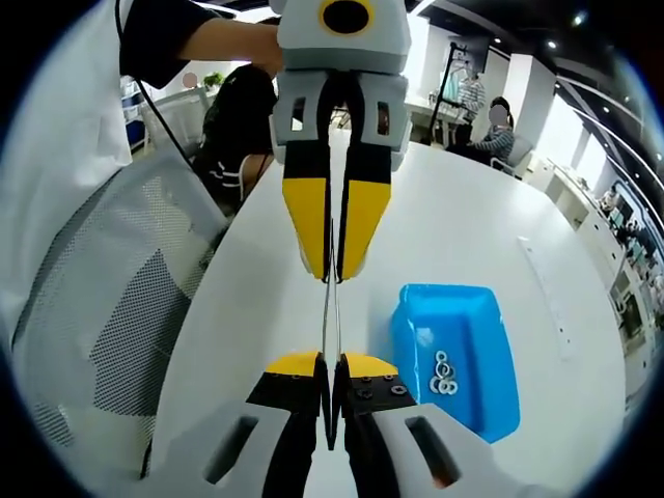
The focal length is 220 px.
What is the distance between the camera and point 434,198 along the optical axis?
41.1cm

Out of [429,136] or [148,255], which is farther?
[429,136]

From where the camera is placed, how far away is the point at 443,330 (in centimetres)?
22.0

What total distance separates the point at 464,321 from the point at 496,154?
81.31 inches

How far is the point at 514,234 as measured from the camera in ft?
1.215

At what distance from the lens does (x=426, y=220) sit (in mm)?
357

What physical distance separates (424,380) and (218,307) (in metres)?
0.236

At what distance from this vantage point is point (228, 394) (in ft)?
0.519

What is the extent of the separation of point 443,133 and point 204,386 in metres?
2.510

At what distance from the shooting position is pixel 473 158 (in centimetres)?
161.8

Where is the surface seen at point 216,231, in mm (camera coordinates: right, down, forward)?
(-176, -32, 294)

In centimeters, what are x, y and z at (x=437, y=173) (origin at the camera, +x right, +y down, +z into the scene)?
(27.0, -20.8, 50.2)

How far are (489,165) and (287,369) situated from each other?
2.210 meters

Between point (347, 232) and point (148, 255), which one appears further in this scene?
point (148, 255)

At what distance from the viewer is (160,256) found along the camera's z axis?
21.4 centimetres

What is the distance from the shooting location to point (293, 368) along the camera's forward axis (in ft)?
0.274

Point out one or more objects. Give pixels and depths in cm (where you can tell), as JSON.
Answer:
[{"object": "tweezers", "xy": [325, 337]}, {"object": "container", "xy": [462, 354], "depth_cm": 20.0}]

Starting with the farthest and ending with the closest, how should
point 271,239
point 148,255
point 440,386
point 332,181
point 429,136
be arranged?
1. point 429,136
2. point 332,181
3. point 271,239
4. point 148,255
5. point 440,386
